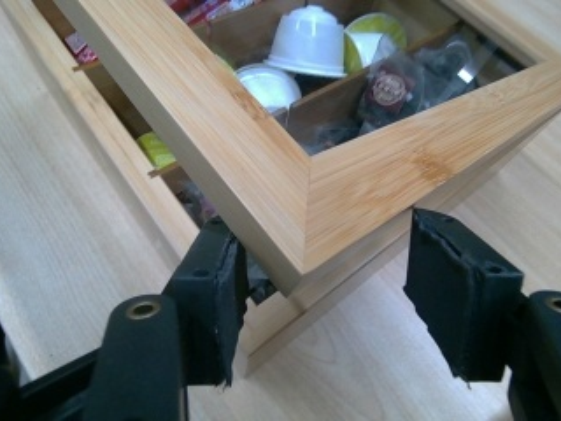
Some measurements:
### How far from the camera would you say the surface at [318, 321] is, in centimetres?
21 centimetres from the camera.

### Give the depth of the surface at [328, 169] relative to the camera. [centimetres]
It's roughly 10 centimetres from the lens.

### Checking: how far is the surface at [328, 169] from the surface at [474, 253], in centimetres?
4 centimetres or so.

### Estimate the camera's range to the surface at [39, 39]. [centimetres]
Approximately 18 centimetres.

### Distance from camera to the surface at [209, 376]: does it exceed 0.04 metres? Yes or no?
Yes

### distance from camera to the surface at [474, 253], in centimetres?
Close to 7 centimetres.

